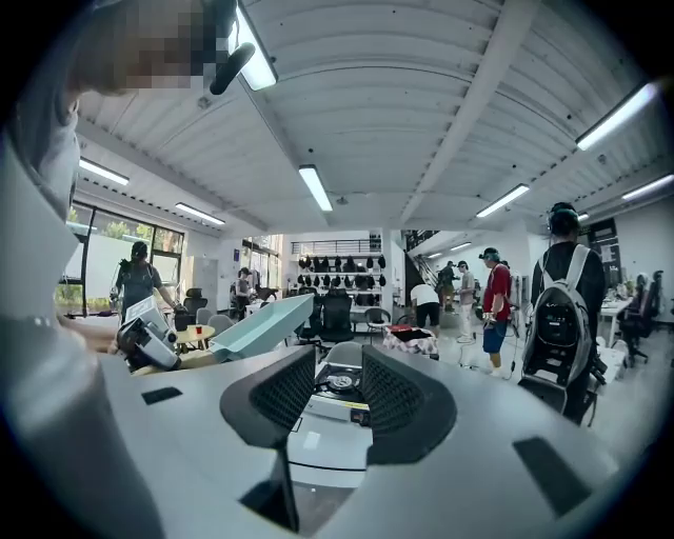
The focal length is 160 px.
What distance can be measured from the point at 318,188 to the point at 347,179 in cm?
63.4

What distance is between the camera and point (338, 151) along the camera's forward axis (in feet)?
5.97

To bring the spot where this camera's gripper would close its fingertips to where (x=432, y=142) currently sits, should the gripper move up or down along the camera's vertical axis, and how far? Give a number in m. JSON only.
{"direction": "up", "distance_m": 1.611}

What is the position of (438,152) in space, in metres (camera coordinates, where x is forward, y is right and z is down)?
(1.616, 1.299, -1.513)

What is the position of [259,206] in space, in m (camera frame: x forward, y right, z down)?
(3.276, -1.810, -1.380)

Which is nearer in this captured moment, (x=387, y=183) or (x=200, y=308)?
(x=200, y=308)

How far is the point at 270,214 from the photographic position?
3693mm

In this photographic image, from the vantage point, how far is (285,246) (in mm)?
5043

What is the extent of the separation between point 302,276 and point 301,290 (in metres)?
1.10

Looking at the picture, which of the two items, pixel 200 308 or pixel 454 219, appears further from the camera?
pixel 454 219

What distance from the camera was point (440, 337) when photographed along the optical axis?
3006mm

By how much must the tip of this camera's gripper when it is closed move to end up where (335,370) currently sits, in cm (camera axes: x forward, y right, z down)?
(49.5, -0.9, 37.8)

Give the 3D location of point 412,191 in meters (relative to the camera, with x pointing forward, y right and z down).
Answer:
(2.681, 1.372, -1.440)

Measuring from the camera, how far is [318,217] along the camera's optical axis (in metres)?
3.97

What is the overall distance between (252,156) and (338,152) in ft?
3.85

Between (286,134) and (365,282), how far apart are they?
304.3cm

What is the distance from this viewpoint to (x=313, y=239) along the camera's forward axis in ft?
16.02

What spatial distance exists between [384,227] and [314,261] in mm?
2039

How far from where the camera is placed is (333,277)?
140.48 inches

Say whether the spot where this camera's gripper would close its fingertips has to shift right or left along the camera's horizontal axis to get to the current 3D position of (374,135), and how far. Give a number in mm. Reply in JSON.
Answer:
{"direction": "right", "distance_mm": 418}

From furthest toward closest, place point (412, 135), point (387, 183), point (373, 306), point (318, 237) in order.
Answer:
point (318, 237) > point (373, 306) > point (387, 183) > point (412, 135)

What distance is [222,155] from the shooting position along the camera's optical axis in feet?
5.29

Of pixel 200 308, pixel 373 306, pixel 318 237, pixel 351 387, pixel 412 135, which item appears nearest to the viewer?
pixel 351 387

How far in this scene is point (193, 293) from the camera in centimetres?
208.6

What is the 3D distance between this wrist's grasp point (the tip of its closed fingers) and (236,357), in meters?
0.19

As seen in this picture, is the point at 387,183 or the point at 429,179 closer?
the point at 429,179

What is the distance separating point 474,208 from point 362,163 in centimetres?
299.6
